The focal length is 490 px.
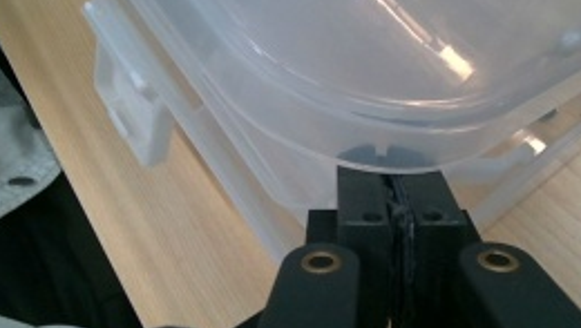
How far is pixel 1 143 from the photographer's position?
15.12 inches

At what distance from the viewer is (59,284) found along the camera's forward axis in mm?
302

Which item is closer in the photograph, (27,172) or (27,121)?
(27,172)

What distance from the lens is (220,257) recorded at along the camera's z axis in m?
0.28

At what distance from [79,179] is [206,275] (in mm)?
110

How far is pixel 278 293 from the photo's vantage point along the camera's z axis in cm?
6.5

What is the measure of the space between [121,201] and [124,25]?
0.12 metres

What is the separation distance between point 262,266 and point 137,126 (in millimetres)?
98

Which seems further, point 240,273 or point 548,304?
point 240,273

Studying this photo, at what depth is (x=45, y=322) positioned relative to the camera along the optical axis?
0.948 ft

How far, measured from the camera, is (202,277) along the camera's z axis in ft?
0.91

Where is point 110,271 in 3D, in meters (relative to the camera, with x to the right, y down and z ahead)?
(-0.107, 0.064, 0.307)

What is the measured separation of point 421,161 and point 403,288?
39 mm

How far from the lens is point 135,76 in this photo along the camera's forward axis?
211 mm

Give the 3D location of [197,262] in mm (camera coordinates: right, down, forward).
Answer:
(-51, 55, 281)

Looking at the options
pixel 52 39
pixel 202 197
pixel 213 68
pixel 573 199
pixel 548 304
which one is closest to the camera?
pixel 548 304

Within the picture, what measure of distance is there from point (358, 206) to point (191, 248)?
0.21 meters

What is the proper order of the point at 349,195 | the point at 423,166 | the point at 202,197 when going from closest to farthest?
the point at 349,195 → the point at 423,166 → the point at 202,197

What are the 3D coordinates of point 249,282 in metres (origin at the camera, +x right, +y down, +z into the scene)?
(-0.021, 0.064, 0.269)

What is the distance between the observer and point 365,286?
7.9 centimetres

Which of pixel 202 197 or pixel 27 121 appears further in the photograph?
pixel 27 121

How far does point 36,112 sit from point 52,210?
0.07m

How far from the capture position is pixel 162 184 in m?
0.30
